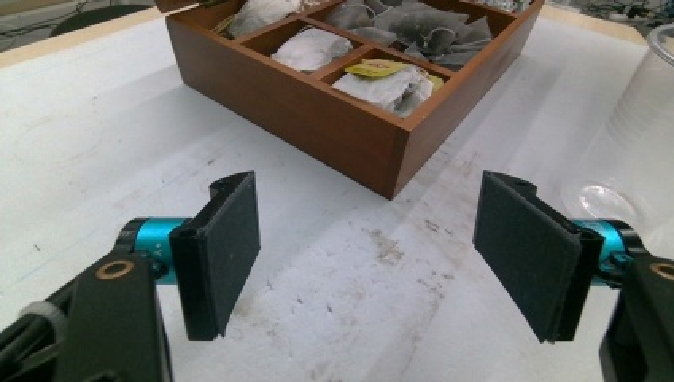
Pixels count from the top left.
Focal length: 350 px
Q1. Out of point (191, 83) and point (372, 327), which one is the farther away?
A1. Point (191, 83).

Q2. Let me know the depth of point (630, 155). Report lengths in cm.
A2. 16.8 cm.

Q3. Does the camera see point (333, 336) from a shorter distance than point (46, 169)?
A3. Yes.

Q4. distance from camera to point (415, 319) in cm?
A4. 15.5 cm.

